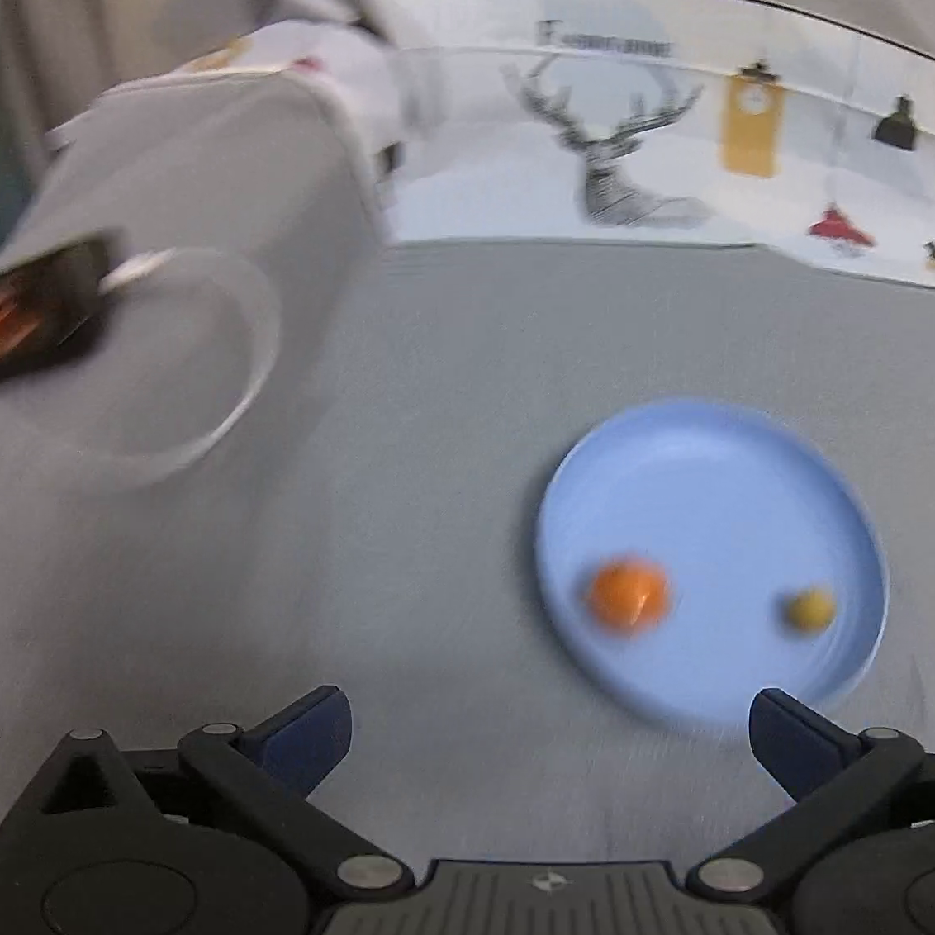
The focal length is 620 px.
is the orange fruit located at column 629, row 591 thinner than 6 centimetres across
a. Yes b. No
a

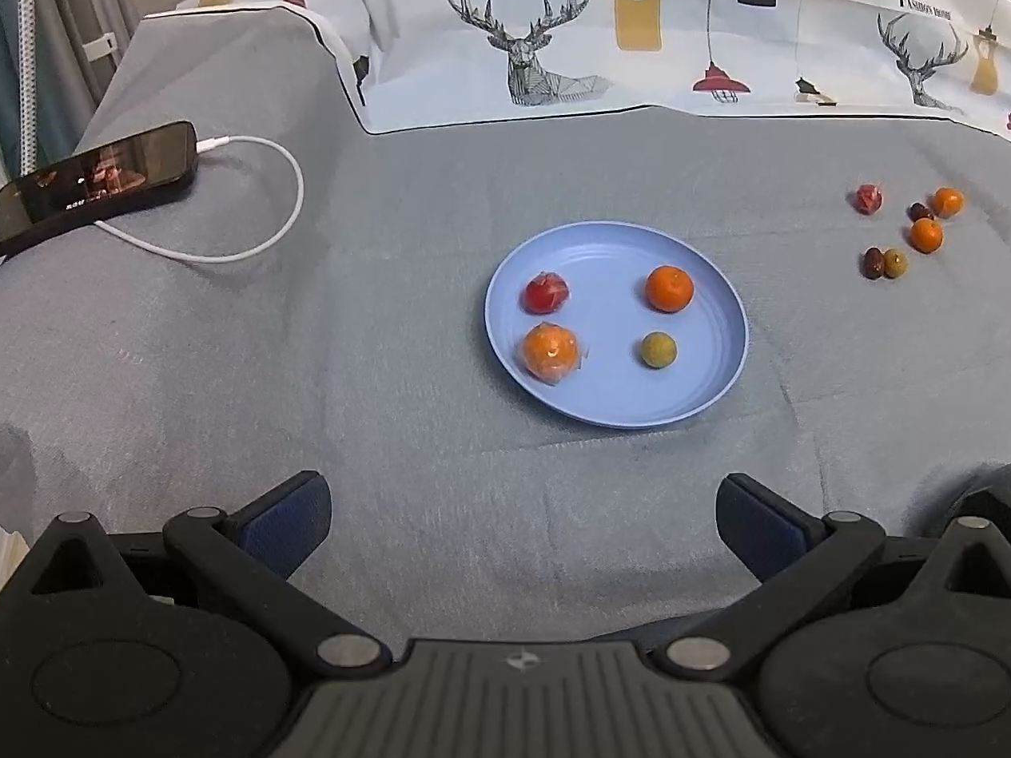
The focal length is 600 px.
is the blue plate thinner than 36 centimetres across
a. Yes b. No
a

